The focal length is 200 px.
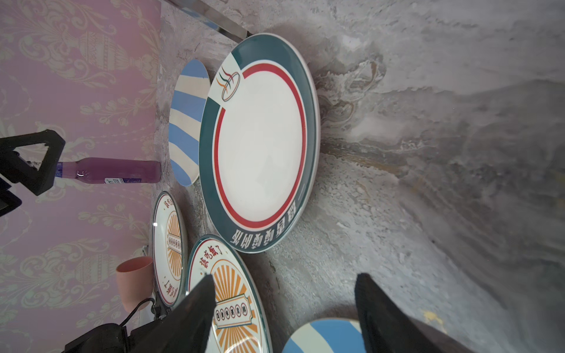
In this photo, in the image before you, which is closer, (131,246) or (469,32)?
(469,32)

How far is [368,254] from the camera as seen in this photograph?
13.5 centimetres

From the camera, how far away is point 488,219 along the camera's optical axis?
95 mm

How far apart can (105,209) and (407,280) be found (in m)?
0.739

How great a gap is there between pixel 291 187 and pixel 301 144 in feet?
0.117

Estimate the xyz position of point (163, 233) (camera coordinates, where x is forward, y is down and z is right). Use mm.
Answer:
(446, 129, -272)

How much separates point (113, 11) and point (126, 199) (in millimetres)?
481

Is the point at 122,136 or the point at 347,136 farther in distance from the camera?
the point at 122,136

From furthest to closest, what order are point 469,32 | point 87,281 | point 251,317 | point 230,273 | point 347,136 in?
point 87,281 > point 230,273 > point 251,317 > point 347,136 > point 469,32

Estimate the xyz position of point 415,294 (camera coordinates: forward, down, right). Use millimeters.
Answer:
(115, 67, 76)

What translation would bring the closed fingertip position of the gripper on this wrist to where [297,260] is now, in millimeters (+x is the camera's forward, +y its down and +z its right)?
(85, 24, 13)

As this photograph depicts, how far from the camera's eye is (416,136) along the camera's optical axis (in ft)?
0.382

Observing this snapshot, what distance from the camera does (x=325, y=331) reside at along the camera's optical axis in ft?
0.481

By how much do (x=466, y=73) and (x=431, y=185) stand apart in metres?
0.056

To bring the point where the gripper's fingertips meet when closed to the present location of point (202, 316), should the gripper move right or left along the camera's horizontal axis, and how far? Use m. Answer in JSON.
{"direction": "left", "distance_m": 0.032}

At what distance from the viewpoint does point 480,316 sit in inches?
3.79

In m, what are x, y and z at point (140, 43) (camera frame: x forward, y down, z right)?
(0.567, -0.343, -0.411)

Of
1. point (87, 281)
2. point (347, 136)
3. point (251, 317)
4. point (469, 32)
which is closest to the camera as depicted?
point (469, 32)

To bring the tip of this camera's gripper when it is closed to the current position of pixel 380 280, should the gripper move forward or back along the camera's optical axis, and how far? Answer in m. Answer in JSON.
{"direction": "forward", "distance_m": 0.035}

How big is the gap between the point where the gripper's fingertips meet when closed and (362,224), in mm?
73

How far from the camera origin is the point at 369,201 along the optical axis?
0.135 metres

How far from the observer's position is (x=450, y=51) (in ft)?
0.348

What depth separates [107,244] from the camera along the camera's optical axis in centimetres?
58.1

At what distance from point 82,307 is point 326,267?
783mm

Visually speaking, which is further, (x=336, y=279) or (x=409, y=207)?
(x=336, y=279)

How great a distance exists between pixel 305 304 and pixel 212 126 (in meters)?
0.228

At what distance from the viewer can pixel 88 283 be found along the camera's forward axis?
0.565 metres
